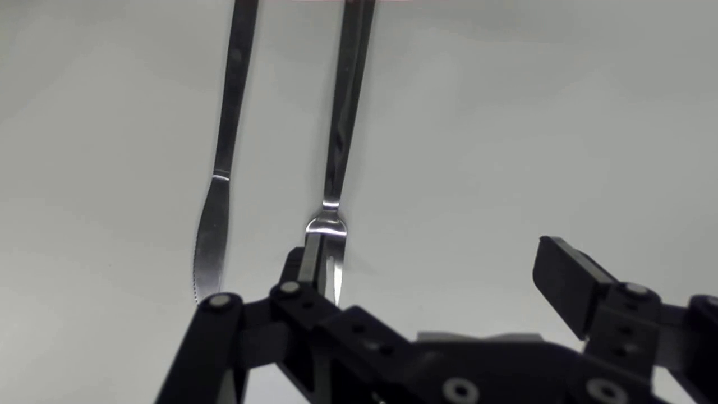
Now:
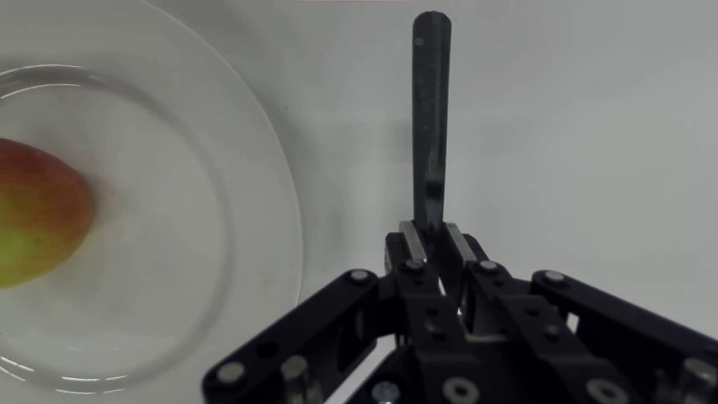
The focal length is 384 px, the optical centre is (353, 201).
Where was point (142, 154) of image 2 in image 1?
out of view
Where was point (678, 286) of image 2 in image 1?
[463, 31]
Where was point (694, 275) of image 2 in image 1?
[480, 23]
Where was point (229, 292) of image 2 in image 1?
out of view
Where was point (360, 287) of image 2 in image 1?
on the gripper
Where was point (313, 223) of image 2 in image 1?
out of view
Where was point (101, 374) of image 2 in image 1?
out of view
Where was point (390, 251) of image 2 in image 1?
on the gripper
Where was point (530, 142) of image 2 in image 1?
out of view
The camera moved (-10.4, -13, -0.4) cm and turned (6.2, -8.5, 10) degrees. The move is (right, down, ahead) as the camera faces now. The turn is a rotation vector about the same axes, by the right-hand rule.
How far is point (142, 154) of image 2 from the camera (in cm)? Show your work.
Same point in image 1: out of view, so can't triangulate
Depth by eye ≈ 20.5 cm
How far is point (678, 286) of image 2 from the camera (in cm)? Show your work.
Same point in image 1: (463, 31)
Lens distortion: small
Without the rotation = (463, 31) rotated by (-6.2, 8.5, -10) degrees = (493, 50)
Disparity in y = 50 - 286 = -236 px
Pixels from centre = 50 - 201 = -151 px
Depth = (focal length * move down - pixels from centre * move ahead) / disparity = (384 * (-13) - (-151) * (-0.4)) / (-236) = (-4992 - 60.4) / (-236) = -5052.4 / (-236) = 21.4 cm
